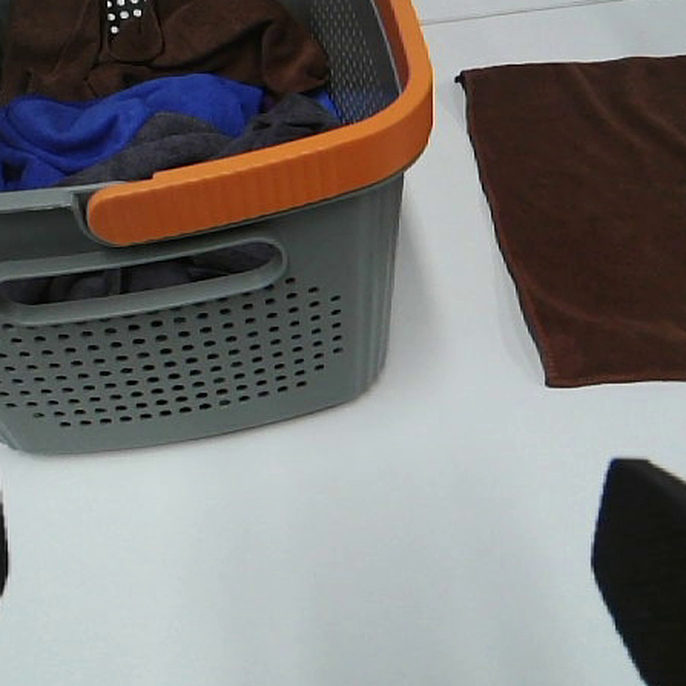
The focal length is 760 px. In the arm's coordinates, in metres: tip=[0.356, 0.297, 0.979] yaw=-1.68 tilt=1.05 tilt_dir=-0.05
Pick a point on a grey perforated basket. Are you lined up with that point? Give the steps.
Grey perforated basket: at (278, 341)
Spot straight below the gripper: below the picture
Offset right in the picture ~ -0.024 m
Offset up in the picture ~ 0.170 m
Picture right, in the arm's axes = (cos(yaw), sin(yaw)) = (cos(-1.68), sin(-1.68)) = (-0.109, -0.994)
Picture up, in the arm's axes = (-sin(yaw), cos(yaw)) = (0.994, -0.109)
Move = offset right * picture right + offset up * picture up = -0.024 * (-0.109, -0.994) + 0.170 * (0.994, -0.109) = (0.172, 0.005) m
New position = tip + move = (0.356, 0.297) + (0.172, 0.005) = (0.528, 0.302) m
Distance to move = sqrt(0.172**2 + 0.005**2) = 0.172 m
Lined up (within 0.02 m)? 0.172 >= 0.02, so no
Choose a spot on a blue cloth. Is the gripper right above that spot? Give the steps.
Blue cloth: at (36, 141)
Spot straight below the gripper: below the picture
Offset right in the picture ~ -0.175 m
Offset up in the picture ~ 0.324 m
Picture right, in the arm's axes = (cos(yaw), sin(yaw)) = (cos(-1.68), sin(-1.68)) = (-0.109, -0.994)
Picture up, in the arm's axes = (-sin(yaw), cos(yaw)) = (0.994, -0.109)
Move = offset right * picture right + offset up * picture up = -0.175 * (-0.109, -0.994) + 0.324 * (0.994, -0.109) = (0.341, 0.139) m
New position = tip + move = (0.356, 0.297) + (0.341, 0.139) = (0.697, 0.436) m
Distance to move = sqrt(0.341**2 + 0.139**2) = 0.368 m
Lined up (within 0.02 m)? 0.368 >= 0.02, so no
